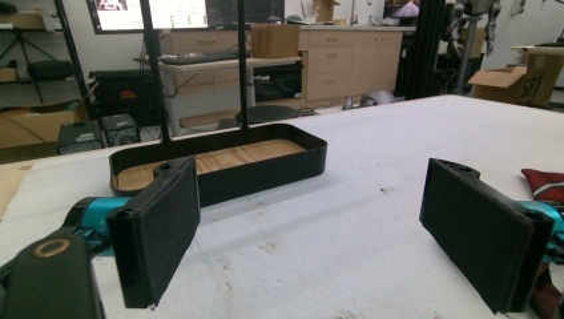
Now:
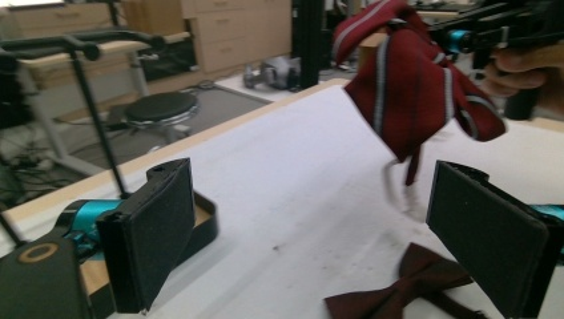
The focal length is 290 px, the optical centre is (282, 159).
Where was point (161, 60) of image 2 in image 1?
[269, 86]
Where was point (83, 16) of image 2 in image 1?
[217, 43]
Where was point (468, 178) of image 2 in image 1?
on the gripper
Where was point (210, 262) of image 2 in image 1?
[315, 187]
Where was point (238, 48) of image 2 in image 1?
[342, 81]
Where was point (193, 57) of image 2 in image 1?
[299, 86]
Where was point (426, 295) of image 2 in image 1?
out of view
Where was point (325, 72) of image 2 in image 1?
hidden
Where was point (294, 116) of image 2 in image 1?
[404, 110]
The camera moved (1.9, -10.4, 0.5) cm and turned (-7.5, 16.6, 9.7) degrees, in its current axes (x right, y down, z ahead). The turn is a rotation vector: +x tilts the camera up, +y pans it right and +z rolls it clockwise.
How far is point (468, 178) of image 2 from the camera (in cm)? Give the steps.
In image 1: it moves with the camera, so can't triangulate
Depth by eye: about 7.0 cm
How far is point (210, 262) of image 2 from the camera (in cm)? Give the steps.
In image 1: (315, 187)
Lens distortion: small
Without the rotation = (315, 187) rotated by (7.5, -16.6, -9.7) degrees = (232, 150)
Shift in y = 150 - 262 = -112 px
Pixels from centre = 150 - 159 = -9 px
Depth = (focal length * move down - pixels from centre * move ahead) / shift = (290 * (-10.4) - (-9) * 0.5) / (-112) = (-3016 - (-4.5)) / (-112) = -3011.5 / (-112) = 26.9 cm
